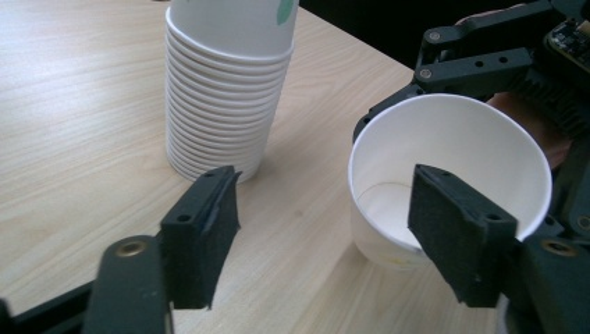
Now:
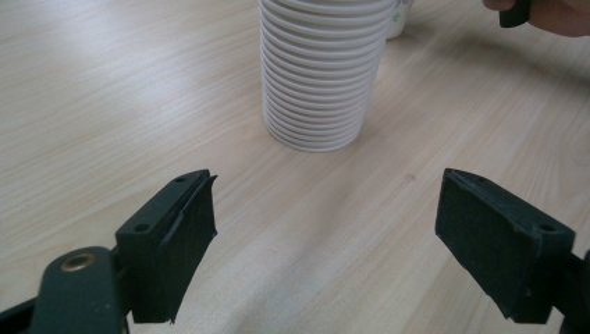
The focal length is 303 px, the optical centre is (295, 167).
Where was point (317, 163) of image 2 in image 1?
hidden
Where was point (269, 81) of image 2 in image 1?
[171, 117]
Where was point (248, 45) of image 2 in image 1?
[159, 74]
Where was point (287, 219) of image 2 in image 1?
hidden
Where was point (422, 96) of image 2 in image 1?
[316, 141]
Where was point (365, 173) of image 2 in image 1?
[258, 208]
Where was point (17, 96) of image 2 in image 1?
out of view
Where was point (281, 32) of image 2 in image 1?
[184, 77]
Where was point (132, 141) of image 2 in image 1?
[6, 162]
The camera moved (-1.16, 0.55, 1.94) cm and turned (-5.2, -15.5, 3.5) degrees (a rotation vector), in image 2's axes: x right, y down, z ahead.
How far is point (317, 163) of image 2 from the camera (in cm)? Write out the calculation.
In image 1: hidden, so can't triangulate
Estimated depth: about 19.9 cm
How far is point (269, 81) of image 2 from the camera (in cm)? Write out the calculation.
In image 1: (171, 117)
Lens distortion: small
Without the rotation = (171, 117) rotated by (5.2, 15.5, -3.5) degrees = (254, 98)
Shift in y = 98 - 81 = 17 px
Pixels from centre = 98 - 167 = -69 px
Depth = (focal length * move down - pixels from centre * move ahead) / shift = (303 * 0.55 - (-69) * 1.94) / 17 = (166.65 - (-133.86)) / 17 = 300.51 / 17 = 17.7 cm
